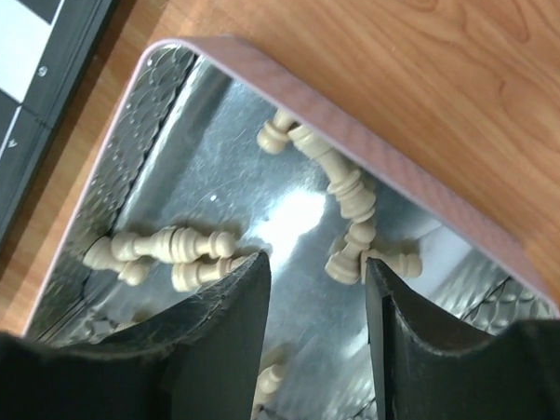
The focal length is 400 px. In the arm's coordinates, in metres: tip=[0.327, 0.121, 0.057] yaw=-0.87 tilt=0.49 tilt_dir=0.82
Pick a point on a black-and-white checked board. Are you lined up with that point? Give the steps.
Black-and-white checked board: pixel (19, 38)
Going straight down, the gripper lands at: (326, 220)
Error right in the picture ≈ -0.115 m
Error up in the picture ≈ 0.080 m
Picture right, in the arm's axes = (cos(yaw), sin(yaw)) = (cos(-0.87), sin(-0.87)) = (0.645, -0.764)
Picture up, in the arm's axes = (-sin(yaw), cos(yaw)) = (0.764, 0.645)
Move = error right · picture right + error up · picture up = -0.115 · (0.645, -0.764) + 0.080 · (0.764, 0.645) = (-0.013, 0.139) m
New position = tip + move = (0.327, 0.121) + (-0.013, 0.139) = (0.314, 0.260) m
Length of the move = √((-0.013)² + 0.139²) = 0.140 m
Lined up (within 0.02 m)? 0.140 ≥ 0.02, so no
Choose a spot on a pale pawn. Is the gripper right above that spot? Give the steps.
Pale pawn: pixel (342, 266)
Going straight down, the gripper lands at: (326, 220)
Error right in the picture ≈ 0.008 m
Error up in the picture ≈ -0.017 m
Picture right, in the arm's axes = (cos(yaw), sin(yaw)) = (cos(-0.87), sin(-0.87)) = (0.645, -0.764)
Picture up, in the arm's axes = (-sin(yaw), cos(yaw)) = (0.764, 0.645)
Move = error right · picture right + error up · picture up = 0.008 · (0.645, -0.764) + (-0.017) · (0.764, 0.645) = (-0.008, -0.017) m
New position = tip + move = (0.327, 0.121) + (-0.008, -0.017) = (0.319, 0.104) m
Length of the move = √((-0.008)² + (-0.017)²) = 0.019 m
Lined up (within 0.02 m)? 0.019 < 0.02, so yes
